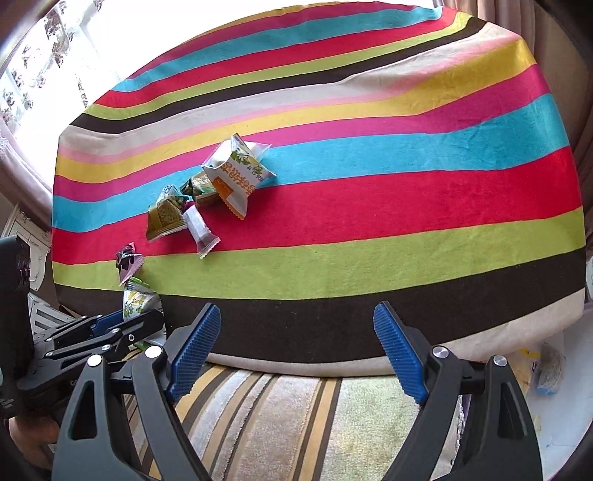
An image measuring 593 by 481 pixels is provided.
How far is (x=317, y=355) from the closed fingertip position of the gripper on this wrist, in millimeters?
40

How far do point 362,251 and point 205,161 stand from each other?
0.23 m

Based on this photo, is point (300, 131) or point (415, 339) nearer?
point (415, 339)

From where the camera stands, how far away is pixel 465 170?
0.598 ft

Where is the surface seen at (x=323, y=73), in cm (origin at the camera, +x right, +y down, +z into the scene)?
(4.6, -31.2, 32.4)

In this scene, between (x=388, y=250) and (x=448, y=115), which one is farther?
(x=448, y=115)

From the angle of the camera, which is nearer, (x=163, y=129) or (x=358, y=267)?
(x=358, y=267)

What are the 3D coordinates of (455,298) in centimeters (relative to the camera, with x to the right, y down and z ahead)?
(11.5, 3.8, 13.5)

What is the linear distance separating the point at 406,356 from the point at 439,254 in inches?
4.36

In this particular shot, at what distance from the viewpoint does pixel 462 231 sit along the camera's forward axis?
0.16 metres

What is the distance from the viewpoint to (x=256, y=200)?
218 millimetres

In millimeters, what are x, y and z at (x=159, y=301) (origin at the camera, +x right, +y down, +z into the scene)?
(-119, 48, 168)

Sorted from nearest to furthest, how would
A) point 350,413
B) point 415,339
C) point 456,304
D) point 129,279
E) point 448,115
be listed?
point 415,339, point 350,413, point 456,304, point 129,279, point 448,115

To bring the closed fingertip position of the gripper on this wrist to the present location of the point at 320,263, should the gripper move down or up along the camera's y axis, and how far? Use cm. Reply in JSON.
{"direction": "up", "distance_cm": 2.3}

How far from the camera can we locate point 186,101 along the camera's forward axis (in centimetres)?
35.9

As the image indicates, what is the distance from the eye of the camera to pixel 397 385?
11.8cm

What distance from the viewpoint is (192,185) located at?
0.23 meters

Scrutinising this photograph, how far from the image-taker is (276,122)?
0.28m

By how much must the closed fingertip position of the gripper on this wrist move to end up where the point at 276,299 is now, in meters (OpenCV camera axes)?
(-0.017, 0.003, 0.037)

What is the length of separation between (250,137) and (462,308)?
0.994 ft

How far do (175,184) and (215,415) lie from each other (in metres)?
0.28

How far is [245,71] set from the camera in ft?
1.18

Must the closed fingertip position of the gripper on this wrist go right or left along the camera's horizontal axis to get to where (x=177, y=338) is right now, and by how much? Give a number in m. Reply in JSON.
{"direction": "left", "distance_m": 0.051}

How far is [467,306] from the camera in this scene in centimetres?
12.9

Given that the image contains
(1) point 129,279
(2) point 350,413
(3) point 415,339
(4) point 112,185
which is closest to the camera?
(3) point 415,339

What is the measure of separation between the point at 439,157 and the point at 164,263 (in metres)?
0.31

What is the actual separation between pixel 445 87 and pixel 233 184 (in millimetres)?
297
